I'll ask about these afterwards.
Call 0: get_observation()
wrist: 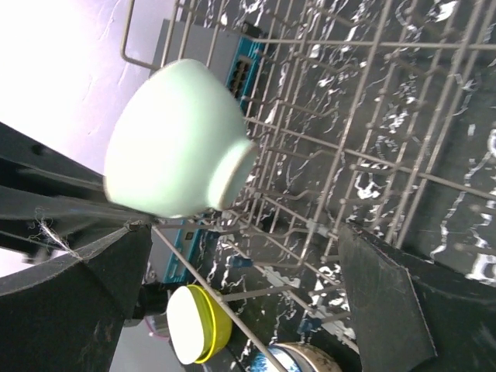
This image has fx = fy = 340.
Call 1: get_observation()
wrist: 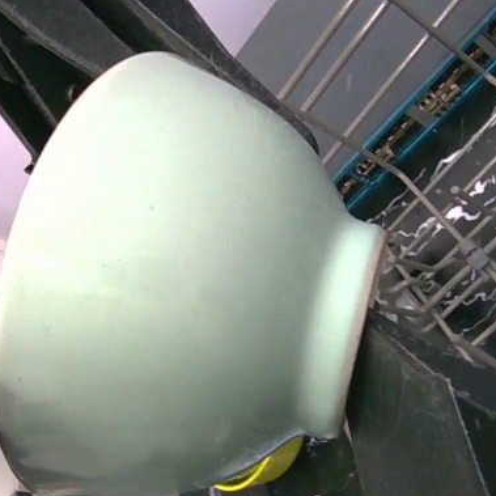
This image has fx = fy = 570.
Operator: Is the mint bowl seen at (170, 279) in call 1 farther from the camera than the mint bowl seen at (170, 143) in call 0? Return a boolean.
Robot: false
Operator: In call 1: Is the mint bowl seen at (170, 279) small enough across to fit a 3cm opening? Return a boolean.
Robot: false
